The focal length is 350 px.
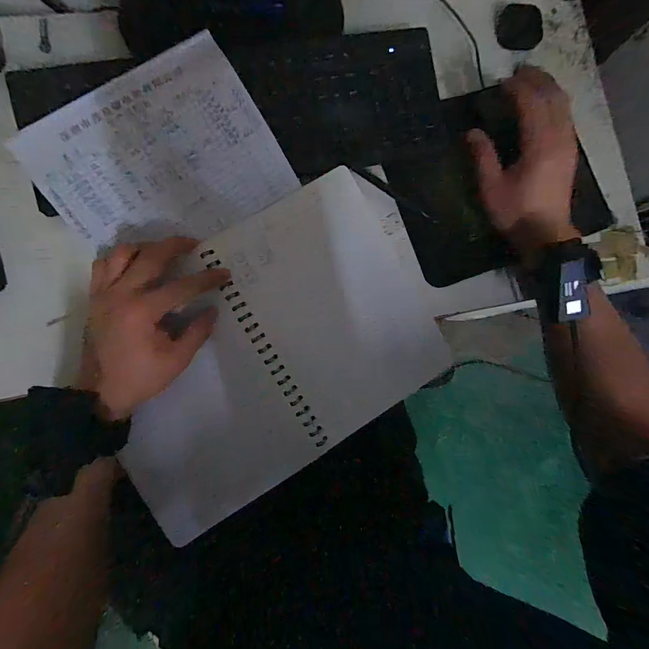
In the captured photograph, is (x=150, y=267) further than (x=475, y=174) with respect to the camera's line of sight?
No

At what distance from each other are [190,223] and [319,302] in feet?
0.50

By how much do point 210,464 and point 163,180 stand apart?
0.29 m

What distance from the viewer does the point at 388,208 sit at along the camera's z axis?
1.271 feet

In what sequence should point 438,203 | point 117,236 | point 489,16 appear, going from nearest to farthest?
point 117,236 → point 438,203 → point 489,16

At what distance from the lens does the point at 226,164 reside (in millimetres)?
351

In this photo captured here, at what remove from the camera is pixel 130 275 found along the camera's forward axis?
0.30 m

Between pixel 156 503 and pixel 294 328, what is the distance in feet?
0.73

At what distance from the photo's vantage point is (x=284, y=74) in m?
0.36

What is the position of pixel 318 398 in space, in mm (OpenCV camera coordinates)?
(-6, 78, 364)

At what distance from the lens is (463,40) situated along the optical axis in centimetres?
41.4

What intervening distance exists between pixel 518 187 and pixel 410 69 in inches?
7.02

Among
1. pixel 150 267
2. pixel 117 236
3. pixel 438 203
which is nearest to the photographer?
pixel 150 267

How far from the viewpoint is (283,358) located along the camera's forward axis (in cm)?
35.6

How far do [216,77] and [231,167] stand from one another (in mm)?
82

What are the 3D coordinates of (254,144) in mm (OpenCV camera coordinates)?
(-71, -183, 352)

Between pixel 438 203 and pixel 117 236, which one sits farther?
pixel 438 203

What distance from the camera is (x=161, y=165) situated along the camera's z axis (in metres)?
0.34

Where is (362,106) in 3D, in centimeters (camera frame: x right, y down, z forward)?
(4.1, -23.5, 37.3)

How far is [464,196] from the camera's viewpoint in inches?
14.69

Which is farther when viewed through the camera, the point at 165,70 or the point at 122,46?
the point at 122,46

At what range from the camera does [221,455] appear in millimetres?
358

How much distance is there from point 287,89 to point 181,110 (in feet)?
0.36
